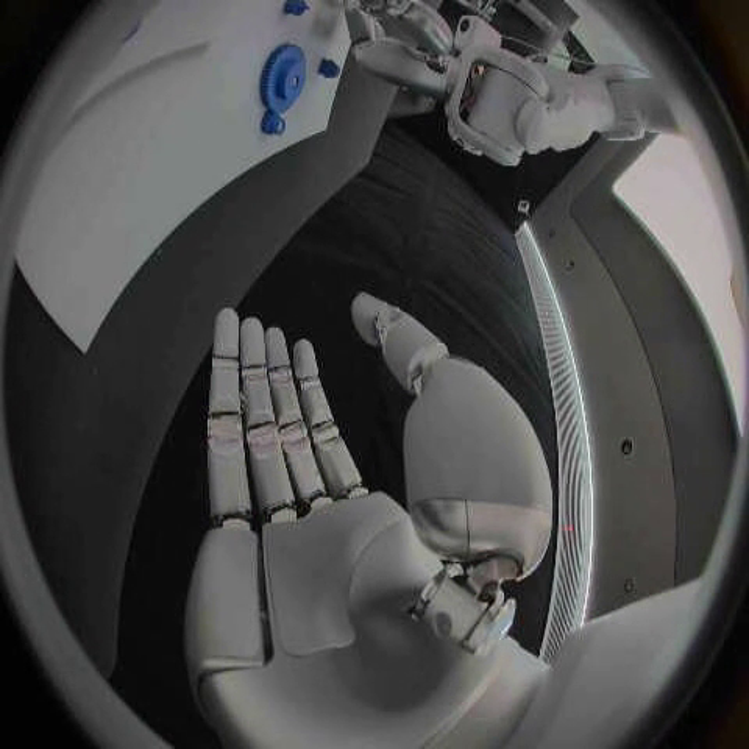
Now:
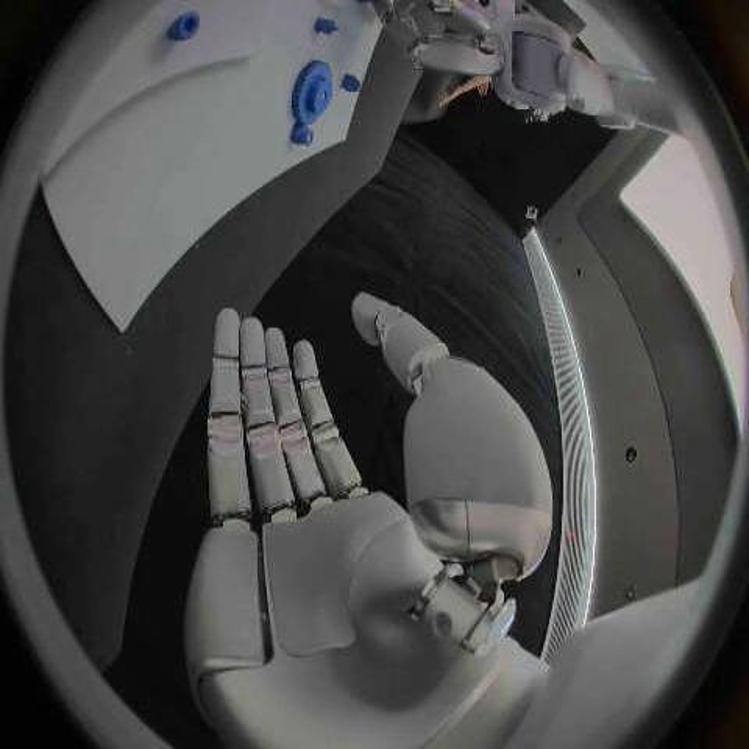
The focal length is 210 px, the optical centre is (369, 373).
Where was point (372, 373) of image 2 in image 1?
[361, 373]
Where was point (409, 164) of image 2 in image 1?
[400, 159]
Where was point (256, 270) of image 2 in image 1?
[232, 270]
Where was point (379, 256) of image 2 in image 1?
[369, 252]
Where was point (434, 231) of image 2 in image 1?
[425, 226]
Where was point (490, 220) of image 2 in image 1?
[483, 215]
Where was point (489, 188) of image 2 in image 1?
[481, 182]
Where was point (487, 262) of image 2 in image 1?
[480, 257]
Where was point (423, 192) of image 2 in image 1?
[414, 187]
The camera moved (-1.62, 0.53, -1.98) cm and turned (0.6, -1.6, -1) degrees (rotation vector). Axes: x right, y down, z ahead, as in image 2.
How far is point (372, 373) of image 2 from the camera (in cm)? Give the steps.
Match in image 1: (361, 373)
Lens distortion: small
Without the rotation = (361, 373) rotated by (-0.6, 1.6, 1) degrees = (367, 375)
Disparity in x = 367 - 372 = -5 px, too small to triangulate
Estimated depth ≈ 68.7 cm
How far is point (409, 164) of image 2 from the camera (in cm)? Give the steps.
Match in image 1: (400, 159)
Lens distortion: too large to triangulate
Estimated depth ≈ 143.1 cm
